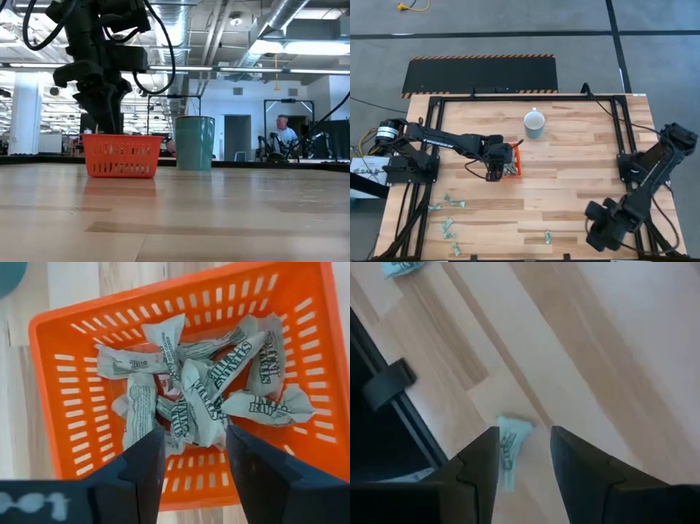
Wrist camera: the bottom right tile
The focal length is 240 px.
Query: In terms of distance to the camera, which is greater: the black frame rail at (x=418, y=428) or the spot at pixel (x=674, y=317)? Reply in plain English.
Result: Depth comparison of the black frame rail at (x=418, y=428) and the spot at pixel (x=674, y=317): the farther is the black frame rail at (x=418, y=428).
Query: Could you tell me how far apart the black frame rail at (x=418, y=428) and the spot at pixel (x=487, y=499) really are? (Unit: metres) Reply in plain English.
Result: The actual distance between the black frame rail at (x=418, y=428) and the spot at pixel (x=487, y=499) is close to 0.170 metres.
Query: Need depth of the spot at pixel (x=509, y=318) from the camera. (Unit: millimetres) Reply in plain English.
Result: Looking through the camera, the spot at pixel (x=509, y=318) is about 182 millimetres away.
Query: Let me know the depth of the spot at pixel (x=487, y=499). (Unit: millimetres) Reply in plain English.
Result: The spot at pixel (x=487, y=499) lies at roughly 73 millimetres from the camera.
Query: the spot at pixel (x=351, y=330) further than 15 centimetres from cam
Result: Yes.
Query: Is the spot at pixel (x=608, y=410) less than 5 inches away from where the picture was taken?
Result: No.
